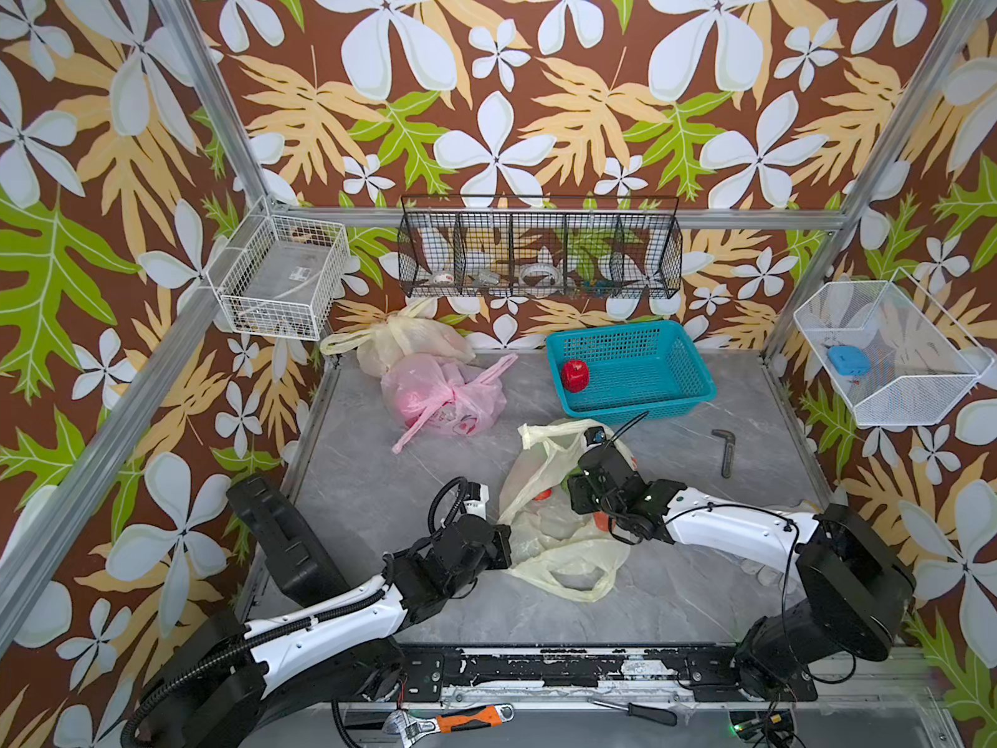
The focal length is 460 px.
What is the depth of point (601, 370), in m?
1.19
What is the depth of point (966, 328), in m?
0.69
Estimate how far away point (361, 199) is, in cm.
93.0
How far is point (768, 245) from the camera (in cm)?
102.3
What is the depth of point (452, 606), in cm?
83.2
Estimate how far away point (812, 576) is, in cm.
44.3
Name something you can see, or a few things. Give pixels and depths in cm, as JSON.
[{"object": "black wire basket", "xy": [460, 245], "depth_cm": 97.9}, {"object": "black handled screwdriver", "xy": [662, 715], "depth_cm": 71.4}, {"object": "blue object in basket", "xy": [849, 359], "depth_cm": 84.9}, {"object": "pink plastic bag", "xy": [453, 400], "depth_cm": 101.1}, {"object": "pale yellow bag at back", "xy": [410, 330], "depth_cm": 107.0}, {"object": "grey allen key", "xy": [729, 437], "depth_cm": 105.3}]
